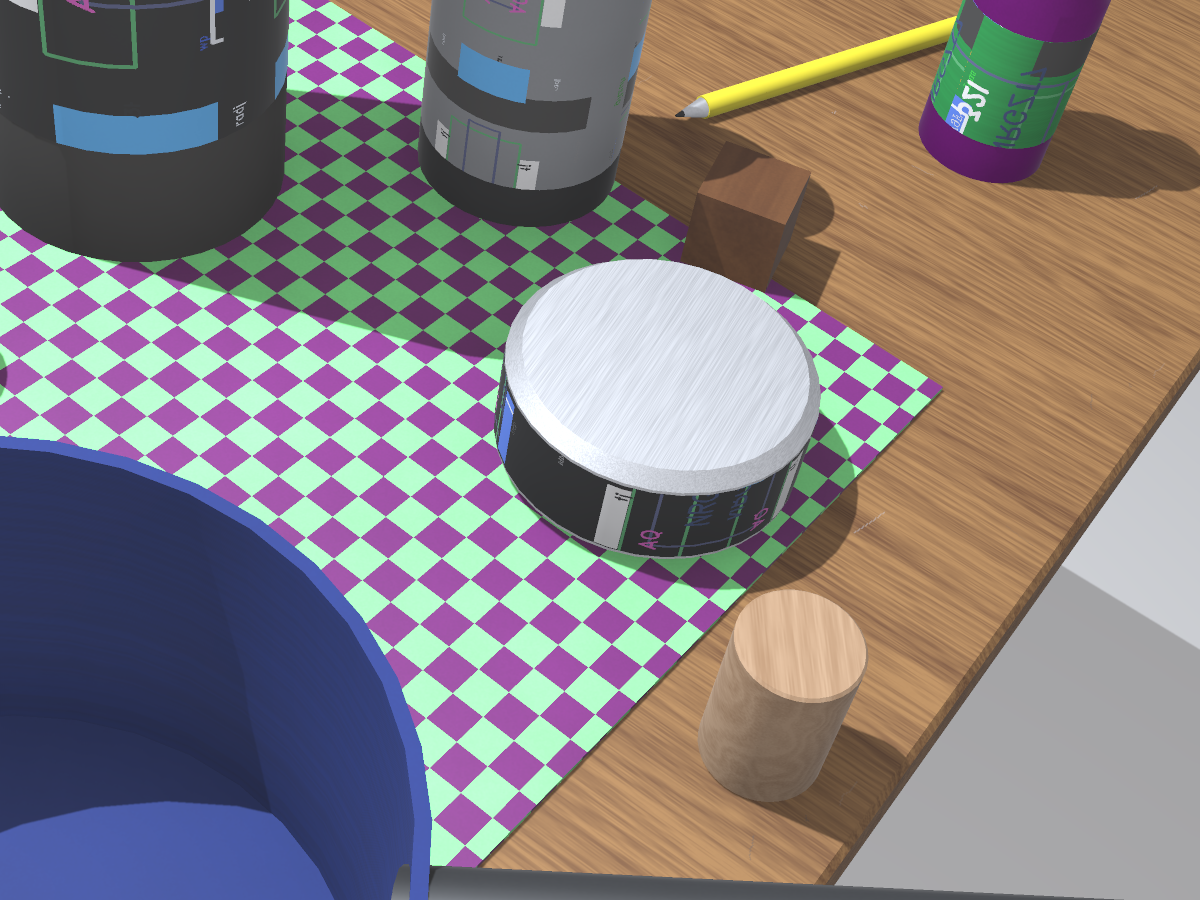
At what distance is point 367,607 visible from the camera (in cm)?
45.0

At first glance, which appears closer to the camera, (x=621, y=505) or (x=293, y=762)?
(x=293, y=762)

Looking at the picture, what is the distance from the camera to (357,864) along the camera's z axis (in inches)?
14.52

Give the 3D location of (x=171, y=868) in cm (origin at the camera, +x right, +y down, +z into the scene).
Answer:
(-9.3, 9.1, 39.2)

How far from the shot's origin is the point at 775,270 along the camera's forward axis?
0.557 m

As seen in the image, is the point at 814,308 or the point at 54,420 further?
the point at 814,308

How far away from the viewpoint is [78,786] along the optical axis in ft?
1.317

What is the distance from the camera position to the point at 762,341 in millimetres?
484

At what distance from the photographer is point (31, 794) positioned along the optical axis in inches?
15.69

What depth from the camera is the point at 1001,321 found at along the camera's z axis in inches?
22.04

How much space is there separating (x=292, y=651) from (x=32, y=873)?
8.5cm

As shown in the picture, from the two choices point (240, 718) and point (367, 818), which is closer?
point (367, 818)

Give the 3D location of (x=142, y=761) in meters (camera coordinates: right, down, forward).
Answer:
(-0.104, 0.071, 0.408)

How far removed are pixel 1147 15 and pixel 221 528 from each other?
0.479 m

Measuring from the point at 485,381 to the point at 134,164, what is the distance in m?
0.113

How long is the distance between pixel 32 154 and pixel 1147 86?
1.295 ft

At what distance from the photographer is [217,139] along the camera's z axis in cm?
49.7
